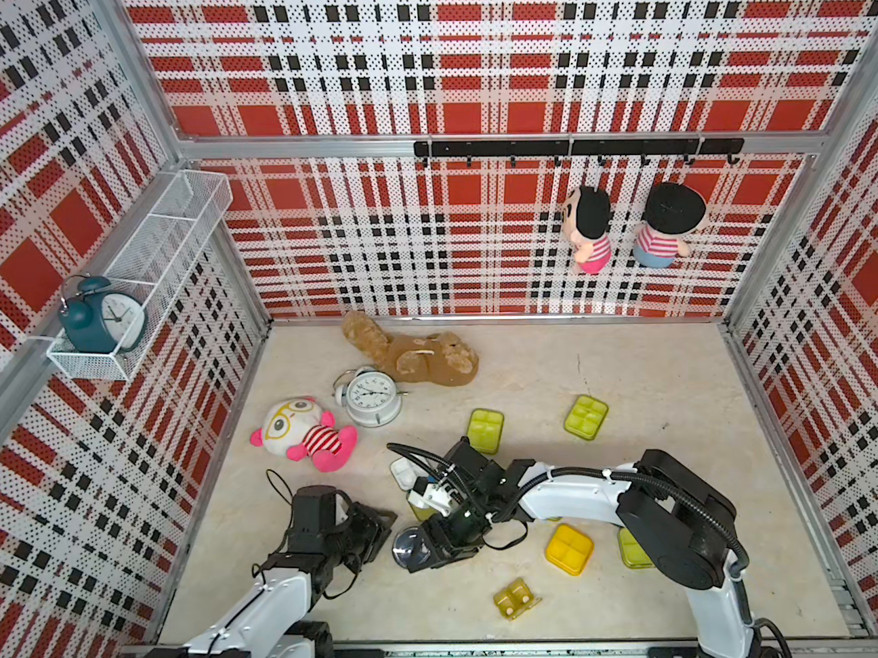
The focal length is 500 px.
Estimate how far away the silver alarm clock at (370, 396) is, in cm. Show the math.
Opposite edges: (345, 371), (396, 422)
Actual size ≈ 16.2 cm
Size in pixels = sqrt((396 - 345)^2 + (422 - 371)^2) = 72 px
Depth = focal length * actual size / size in pixels = 500 * 16.2 / 72 = 112.5 cm
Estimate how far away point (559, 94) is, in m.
0.861
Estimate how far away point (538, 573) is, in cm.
85.6
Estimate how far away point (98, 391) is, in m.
0.742
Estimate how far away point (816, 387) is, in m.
0.983
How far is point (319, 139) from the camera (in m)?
0.919
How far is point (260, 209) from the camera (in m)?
1.036
